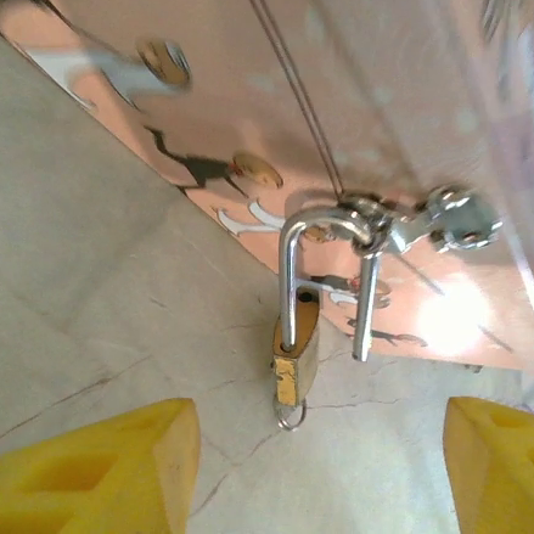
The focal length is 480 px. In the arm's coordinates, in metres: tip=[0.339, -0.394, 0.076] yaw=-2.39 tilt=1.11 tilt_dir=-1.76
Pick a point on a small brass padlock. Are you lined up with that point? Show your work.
Small brass padlock: at (294, 366)
Spot straight below the gripper: (137, 394)
Gap right in the picture ≈ 0.040 m
Gap up in the picture ≈ 0.003 m
Picture right, in the arm's axes = (cos(yaw), sin(yaw)) = (cos(-2.39), sin(-2.39)) = (-0.731, -0.683)
Picture up, in the arm's axes = (-sin(yaw), cos(yaw)) = (0.683, -0.731)
Move = gap right × picture right + gap up × picture up = 0.040 × (-0.731, -0.683) + 0.003 × (0.683, -0.731) = (-0.027, -0.030) m
New position = tip + move = (0.339, -0.394) + (-0.027, -0.030) = (0.312, -0.424) m
Length of the move = √((-0.027)² + (-0.030)²) = 0.040 m
Lined up (within 0.02 m)? 0.040 ≥ 0.02, so no
